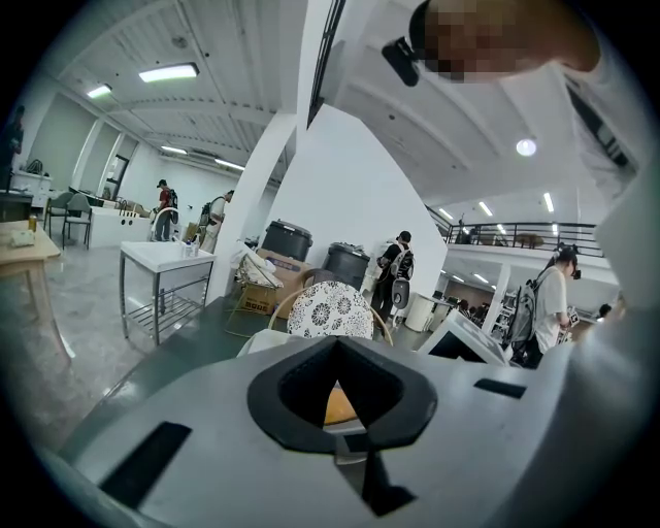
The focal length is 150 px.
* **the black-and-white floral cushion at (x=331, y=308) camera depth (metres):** 0.69
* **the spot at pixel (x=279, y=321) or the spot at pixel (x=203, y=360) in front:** spot at pixel (x=203, y=360)
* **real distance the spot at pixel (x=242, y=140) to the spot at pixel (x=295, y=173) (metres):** 1.72
